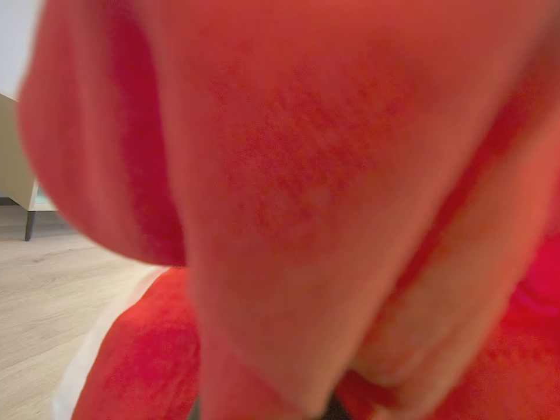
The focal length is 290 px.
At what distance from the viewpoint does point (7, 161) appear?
1.10 meters

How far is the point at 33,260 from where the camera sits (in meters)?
1.04

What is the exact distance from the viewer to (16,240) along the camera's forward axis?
3.650ft

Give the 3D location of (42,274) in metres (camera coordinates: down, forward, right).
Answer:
(0.225, 0.997, -0.828)

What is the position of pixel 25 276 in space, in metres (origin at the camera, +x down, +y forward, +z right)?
(0.223, 0.956, -0.856)

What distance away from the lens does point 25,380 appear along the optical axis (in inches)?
25.29

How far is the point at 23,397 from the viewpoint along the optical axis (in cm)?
60.4

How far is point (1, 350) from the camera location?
0.68 m

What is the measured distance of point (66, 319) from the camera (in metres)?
0.85

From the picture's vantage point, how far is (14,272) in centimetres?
95.0

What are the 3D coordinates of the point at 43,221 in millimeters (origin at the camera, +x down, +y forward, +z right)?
(53, 1316, -1087)

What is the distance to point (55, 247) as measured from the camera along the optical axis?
116.7 cm
